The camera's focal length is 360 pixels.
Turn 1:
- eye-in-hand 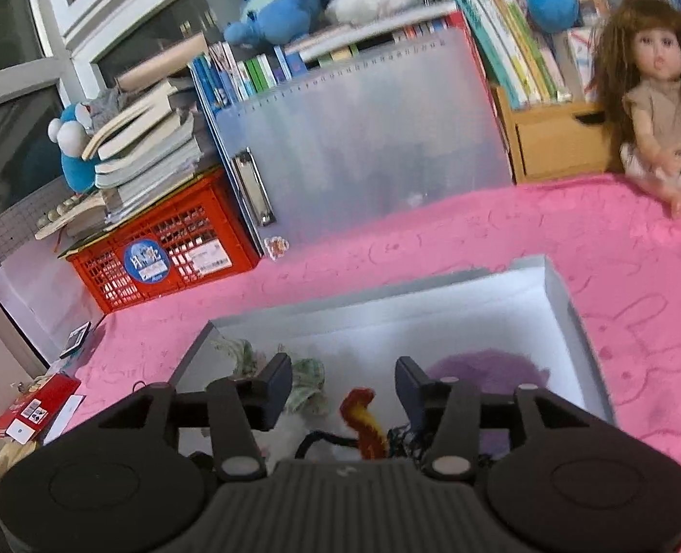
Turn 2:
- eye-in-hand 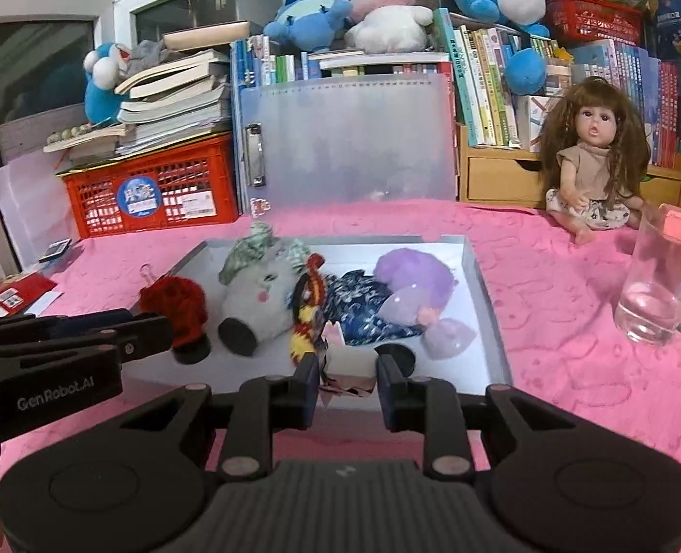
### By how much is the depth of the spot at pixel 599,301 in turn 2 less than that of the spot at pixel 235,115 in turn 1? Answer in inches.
4.5 inches

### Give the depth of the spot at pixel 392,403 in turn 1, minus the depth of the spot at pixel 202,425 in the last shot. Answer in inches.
5.5 inches

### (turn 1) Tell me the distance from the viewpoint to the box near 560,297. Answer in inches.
about 8.0 inches

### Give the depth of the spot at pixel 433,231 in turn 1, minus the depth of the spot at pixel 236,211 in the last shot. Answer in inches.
-8.1 inches

